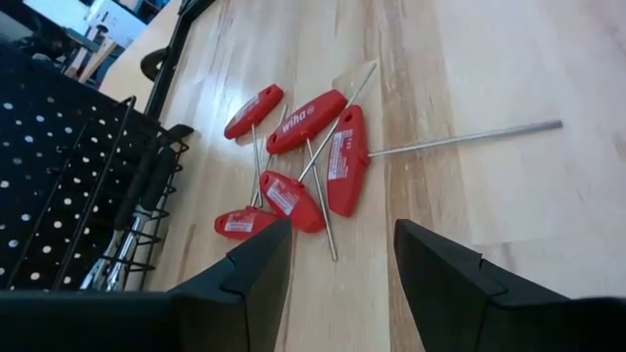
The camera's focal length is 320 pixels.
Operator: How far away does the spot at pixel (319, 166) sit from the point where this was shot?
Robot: Depth: 0.234 meters.
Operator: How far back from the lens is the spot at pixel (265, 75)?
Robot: Depth: 0.340 meters.
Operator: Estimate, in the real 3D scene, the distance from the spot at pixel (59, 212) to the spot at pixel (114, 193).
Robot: Roughly 0.055 meters.
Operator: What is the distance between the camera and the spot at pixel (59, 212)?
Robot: Looks like 0.323 meters.
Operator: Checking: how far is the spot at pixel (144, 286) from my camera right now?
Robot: 0.330 meters from the camera.
